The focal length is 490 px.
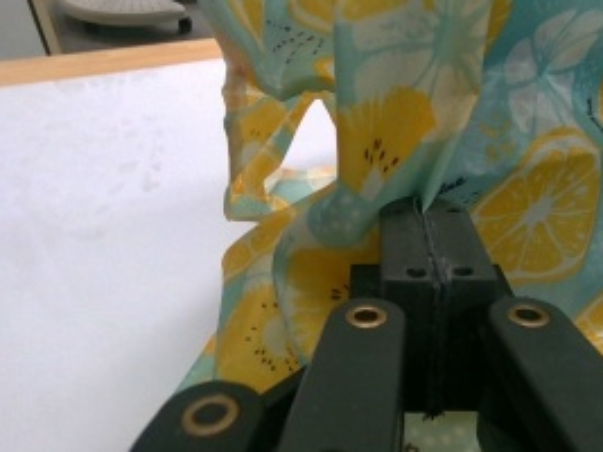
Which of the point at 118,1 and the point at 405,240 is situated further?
the point at 118,1

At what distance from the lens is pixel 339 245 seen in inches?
4.95

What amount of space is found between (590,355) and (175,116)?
0.417 m

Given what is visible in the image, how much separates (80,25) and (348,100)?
7.049ft

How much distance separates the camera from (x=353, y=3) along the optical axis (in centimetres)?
9.1

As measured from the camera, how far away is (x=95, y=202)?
13.96 inches

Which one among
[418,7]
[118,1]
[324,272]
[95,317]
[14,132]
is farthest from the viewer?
[118,1]

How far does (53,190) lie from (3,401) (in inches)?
6.16

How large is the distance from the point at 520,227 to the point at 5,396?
246 millimetres

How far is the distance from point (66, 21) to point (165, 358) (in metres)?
2.053

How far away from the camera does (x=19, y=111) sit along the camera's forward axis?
0.432 metres

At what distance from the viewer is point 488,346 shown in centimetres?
7.0

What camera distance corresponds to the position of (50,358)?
268 millimetres

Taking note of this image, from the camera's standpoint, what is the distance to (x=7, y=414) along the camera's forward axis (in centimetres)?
24.7

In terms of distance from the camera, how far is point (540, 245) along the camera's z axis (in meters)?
0.154

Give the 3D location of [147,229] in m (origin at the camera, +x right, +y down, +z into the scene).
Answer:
(-0.098, 0.002, 0.337)

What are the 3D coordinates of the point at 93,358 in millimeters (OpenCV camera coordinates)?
(-104, 67, 268)

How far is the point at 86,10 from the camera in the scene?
181.7cm

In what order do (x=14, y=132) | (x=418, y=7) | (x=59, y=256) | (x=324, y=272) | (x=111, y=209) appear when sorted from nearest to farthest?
1. (x=418, y=7)
2. (x=324, y=272)
3. (x=59, y=256)
4. (x=111, y=209)
5. (x=14, y=132)

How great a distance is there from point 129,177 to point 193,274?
11.0cm

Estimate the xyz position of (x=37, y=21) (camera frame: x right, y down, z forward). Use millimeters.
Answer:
(-674, -529, 1346)

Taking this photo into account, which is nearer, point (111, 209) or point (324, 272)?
point (324, 272)
